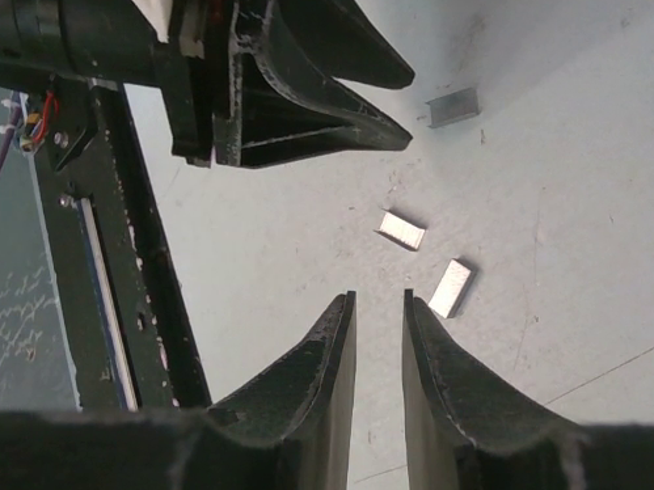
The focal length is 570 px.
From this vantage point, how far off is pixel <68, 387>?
About 499 mm.
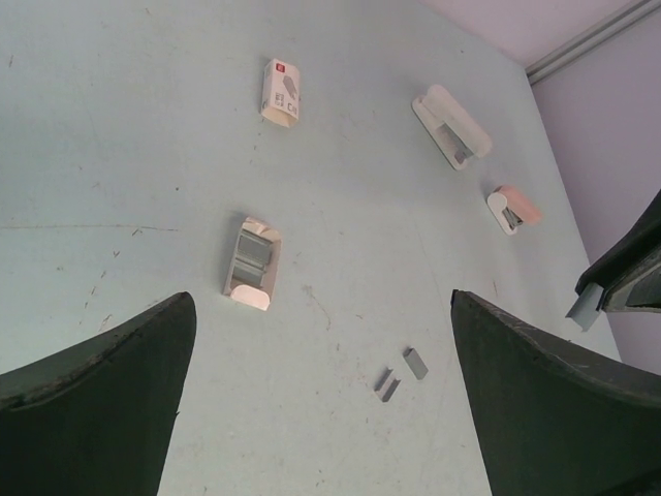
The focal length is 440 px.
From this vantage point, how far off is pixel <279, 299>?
About 339 mm.
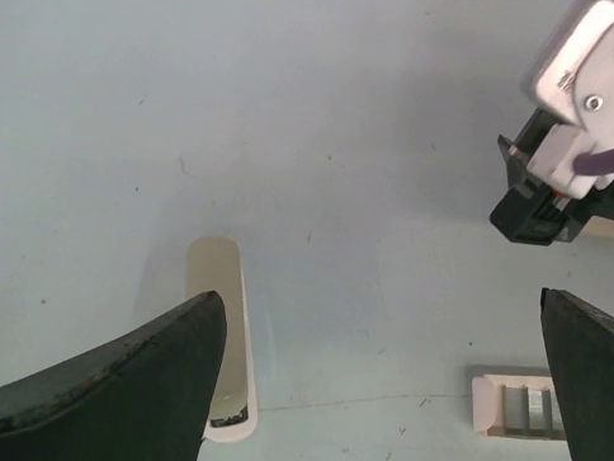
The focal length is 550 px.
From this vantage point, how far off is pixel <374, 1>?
About 486 mm.
